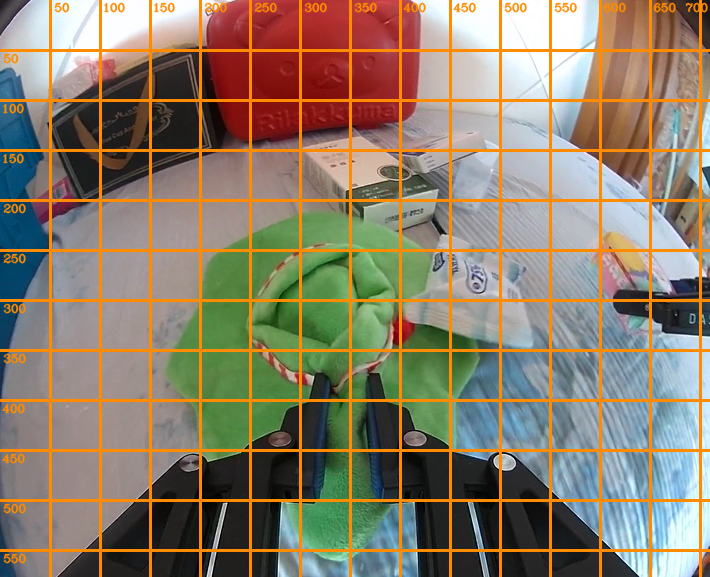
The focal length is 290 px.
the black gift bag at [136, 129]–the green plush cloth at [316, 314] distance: 41cm
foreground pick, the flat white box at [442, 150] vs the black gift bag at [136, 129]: The flat white box
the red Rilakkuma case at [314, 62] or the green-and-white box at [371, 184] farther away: The red Rilakkuma case
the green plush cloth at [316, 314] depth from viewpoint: 14cm
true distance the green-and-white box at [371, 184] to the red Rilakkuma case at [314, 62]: 21cm
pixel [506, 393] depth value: 16cm
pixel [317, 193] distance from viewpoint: 29cm
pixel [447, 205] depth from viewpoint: 28cm
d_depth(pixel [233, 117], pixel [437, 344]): 17cm
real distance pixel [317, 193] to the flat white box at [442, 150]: 13cm
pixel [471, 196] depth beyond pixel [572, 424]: 13cm
